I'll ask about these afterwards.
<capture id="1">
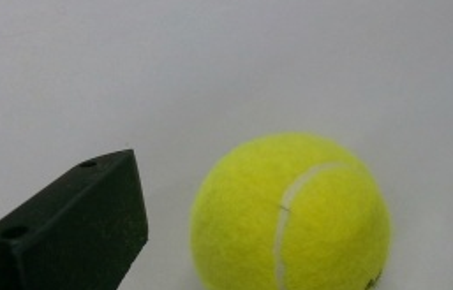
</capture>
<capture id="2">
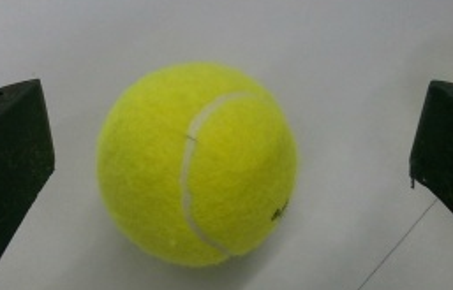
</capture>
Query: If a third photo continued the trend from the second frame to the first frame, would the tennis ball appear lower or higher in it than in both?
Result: Lower.
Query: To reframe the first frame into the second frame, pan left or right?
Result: Right.
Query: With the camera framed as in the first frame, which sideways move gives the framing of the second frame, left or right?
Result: Right.
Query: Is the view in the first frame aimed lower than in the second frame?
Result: No.
